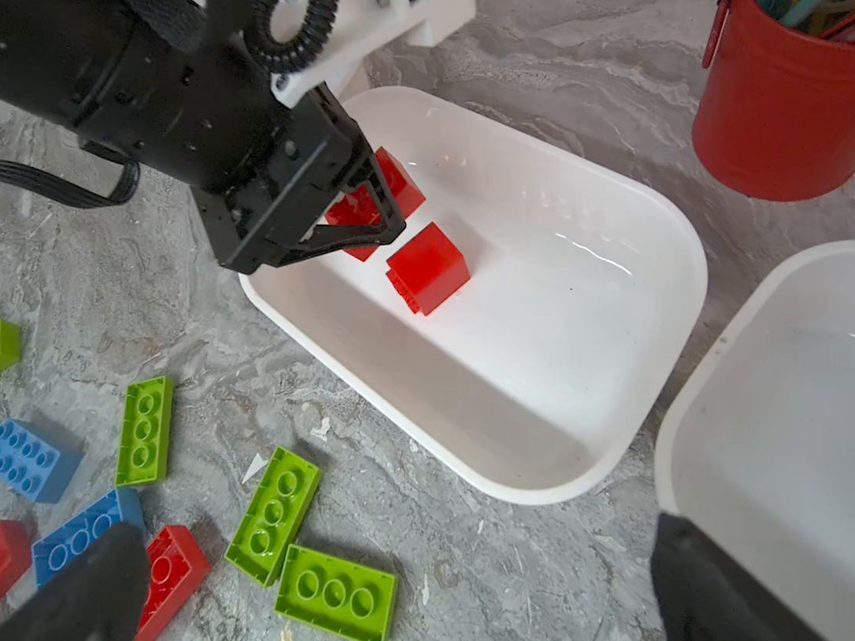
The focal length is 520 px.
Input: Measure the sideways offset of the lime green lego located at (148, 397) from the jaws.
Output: left 182 mm
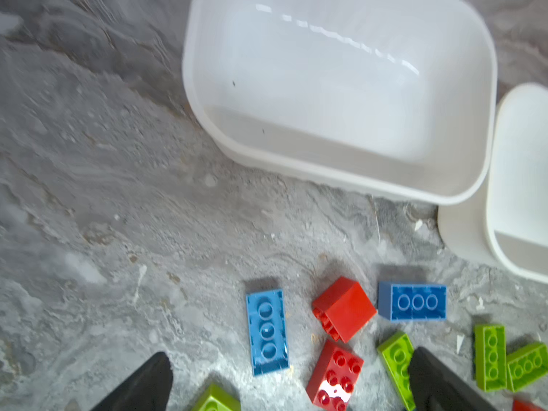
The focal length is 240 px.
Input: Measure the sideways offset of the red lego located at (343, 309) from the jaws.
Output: right 44 mm
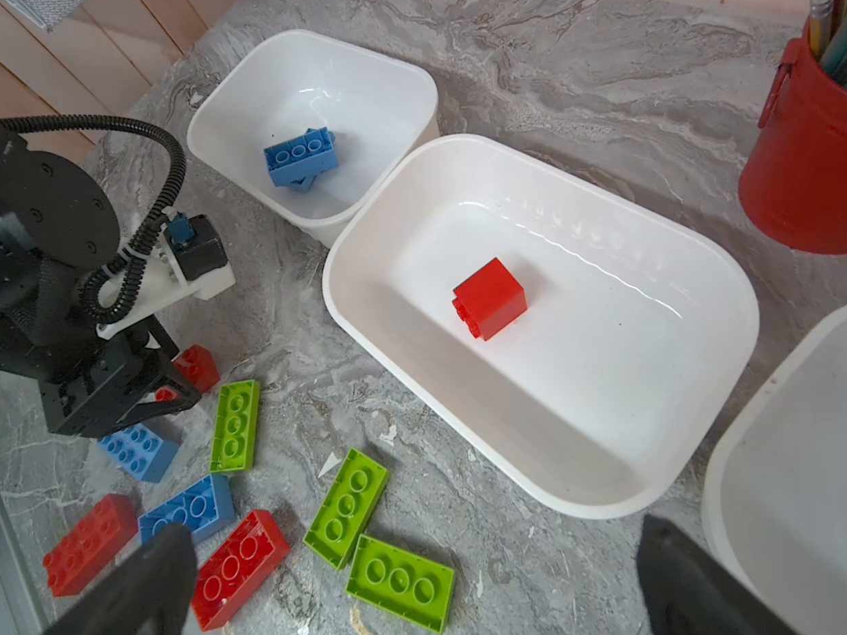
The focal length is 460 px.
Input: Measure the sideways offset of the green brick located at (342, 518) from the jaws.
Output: left 54 mm
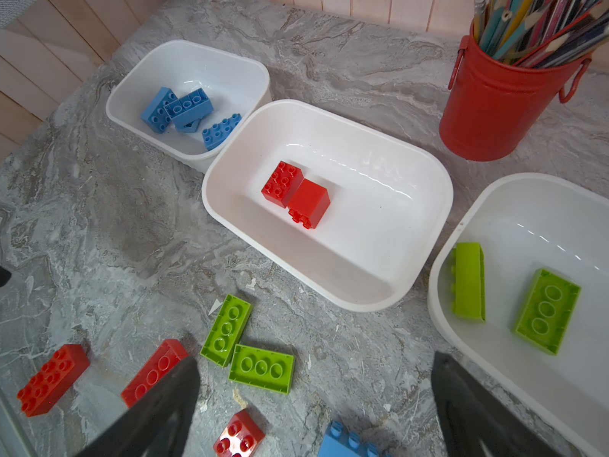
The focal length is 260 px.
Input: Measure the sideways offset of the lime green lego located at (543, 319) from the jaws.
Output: right 205 mm
